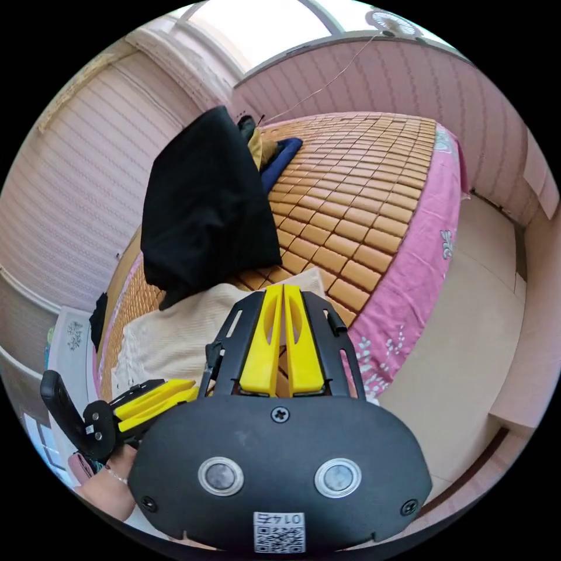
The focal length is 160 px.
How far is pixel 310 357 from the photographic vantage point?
68 mm

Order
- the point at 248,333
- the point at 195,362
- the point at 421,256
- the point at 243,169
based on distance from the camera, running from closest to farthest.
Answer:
1. the point at 248,333
2. the point at 421,256
3. the point at 243,169
4. the point at 195,362

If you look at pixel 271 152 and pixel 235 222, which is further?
pixel 271 152

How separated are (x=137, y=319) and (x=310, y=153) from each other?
24.66 inches

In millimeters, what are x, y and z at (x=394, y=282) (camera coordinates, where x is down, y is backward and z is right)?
(-3, -137, 110)

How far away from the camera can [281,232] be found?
22.4cm

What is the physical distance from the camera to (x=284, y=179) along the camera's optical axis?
0.282 metres

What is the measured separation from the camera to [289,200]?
0.806ft

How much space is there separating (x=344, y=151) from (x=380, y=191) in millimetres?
153

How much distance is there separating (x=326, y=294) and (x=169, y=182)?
0.302 m

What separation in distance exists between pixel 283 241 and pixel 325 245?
59 mm

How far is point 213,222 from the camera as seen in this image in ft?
0.580

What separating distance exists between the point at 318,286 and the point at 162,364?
29.4 centimetres

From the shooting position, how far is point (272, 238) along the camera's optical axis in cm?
18.7

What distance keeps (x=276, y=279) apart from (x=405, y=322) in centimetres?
14.9

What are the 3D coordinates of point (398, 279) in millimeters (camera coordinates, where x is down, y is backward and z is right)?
(-6, -136, 116)

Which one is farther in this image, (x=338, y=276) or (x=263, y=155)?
(x=263, y=155)

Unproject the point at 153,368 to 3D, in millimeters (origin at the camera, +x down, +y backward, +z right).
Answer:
(161, -239, -247)

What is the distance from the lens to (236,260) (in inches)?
7.88

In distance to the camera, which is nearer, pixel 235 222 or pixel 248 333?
pixel 248 333

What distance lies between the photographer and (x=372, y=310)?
13.8 cm

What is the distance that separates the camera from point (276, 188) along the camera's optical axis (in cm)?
27.8

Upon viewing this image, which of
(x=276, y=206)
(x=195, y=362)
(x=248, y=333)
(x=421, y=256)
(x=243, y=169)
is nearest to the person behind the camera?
(x=248, y=333)
